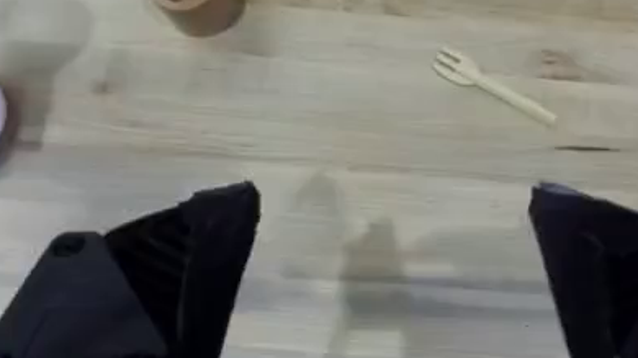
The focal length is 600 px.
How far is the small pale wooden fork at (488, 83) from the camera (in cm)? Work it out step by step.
Physical size ~ 11.3 cm
Opposite edges: (435, 57), (556, 118)
Size in the image = sqrt((556 - 435)**2 + (118 - 57)**2) = 136 px
Depth = focal length * physical size / size in the image = 600 * 11.3 / 136 = 49.9 cm
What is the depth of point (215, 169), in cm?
48.7
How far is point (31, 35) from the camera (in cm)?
50.0
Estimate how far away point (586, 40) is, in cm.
51.4
